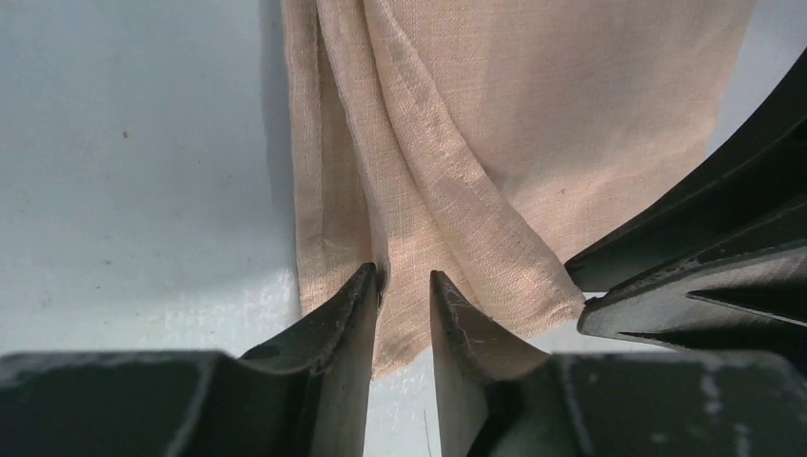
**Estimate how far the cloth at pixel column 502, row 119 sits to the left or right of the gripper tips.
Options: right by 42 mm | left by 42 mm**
right by 42 mm

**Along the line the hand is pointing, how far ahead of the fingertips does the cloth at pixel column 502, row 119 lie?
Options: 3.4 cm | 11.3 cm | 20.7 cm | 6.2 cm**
6.2 cm

